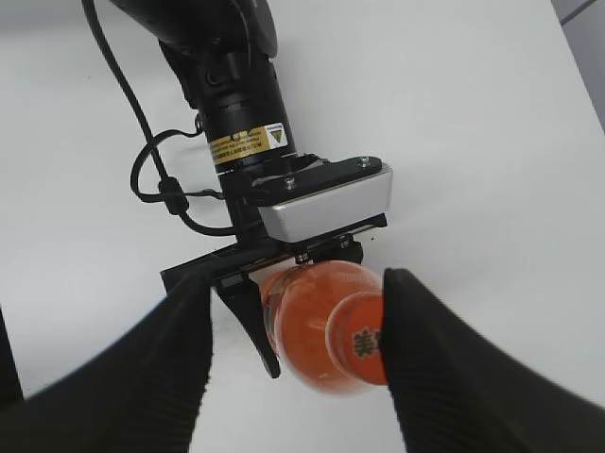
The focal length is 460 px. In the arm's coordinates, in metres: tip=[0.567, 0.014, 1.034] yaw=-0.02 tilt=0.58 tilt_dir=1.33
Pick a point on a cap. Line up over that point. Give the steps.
Cap: pixel (355, 329)
Going straight down, the gripper lands at: (261, 292)
Gap right in the picture ≈ 0.021 m
Gap up in the picture ≈ -0.008 m
Picture right, in the arm's axes = (cos(yaw), sin(yaw)) = (cos(-0.02), sin(-0.02)) = (1.000, -0.020)
Picture up, in the arm's axes = (-sin(yaw), cos(yaw)) = (0.020, 1.000)
Move = gap right * picture right + gap up * picture up = 0.021 * (1.000, -0.020) + (-0.008) * (0.020, 1.000) = (0.021, -0.008) m
Goal = tip + move = (0.567, 0.014) + (0.021, -0.008) = (0.588, 0.006) m
Distance to move = sqrt(0.021^2 + (-0.008)^2) = 0.022 m
Lined up before the move (within 0.02 m)? 0.022 >= 0.02, so no
